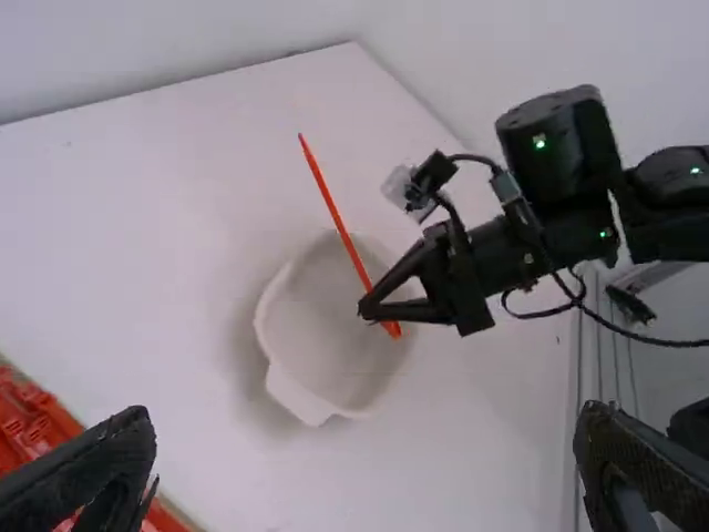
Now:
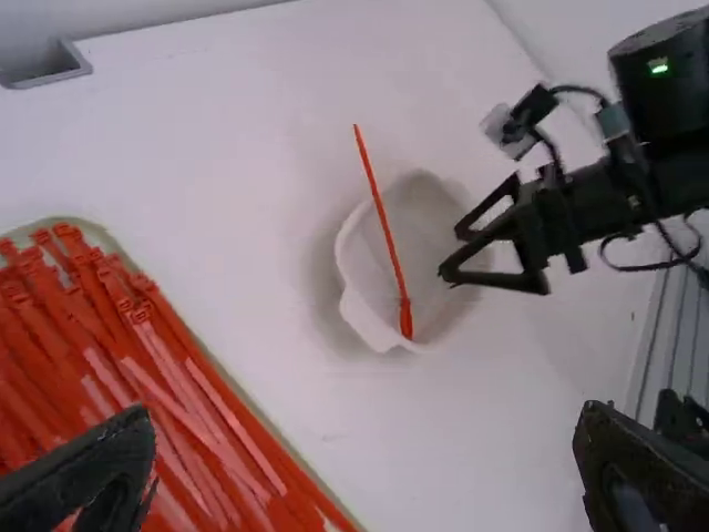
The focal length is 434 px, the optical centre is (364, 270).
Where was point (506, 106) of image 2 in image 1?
[407, 170]
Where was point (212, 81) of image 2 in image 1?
[109, 164]
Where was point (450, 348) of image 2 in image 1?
[388, 407]
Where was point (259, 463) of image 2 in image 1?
out of view
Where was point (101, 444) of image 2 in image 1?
on the gripper
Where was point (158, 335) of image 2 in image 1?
hidden
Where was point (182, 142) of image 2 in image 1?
[77, 231]
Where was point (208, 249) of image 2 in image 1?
[114, 343]
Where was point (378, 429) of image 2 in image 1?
[323, 511]
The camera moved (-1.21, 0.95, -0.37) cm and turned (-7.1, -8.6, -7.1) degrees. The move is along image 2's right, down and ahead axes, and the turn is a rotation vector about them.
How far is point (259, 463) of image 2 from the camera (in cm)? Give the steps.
In image 1: out of view, so can't triangulate
Depth ≈ 29.4 cm
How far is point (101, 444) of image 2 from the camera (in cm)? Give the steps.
In image 1: it moves with the camera, so can't triangulate
Depth ≈ 7.5 cm
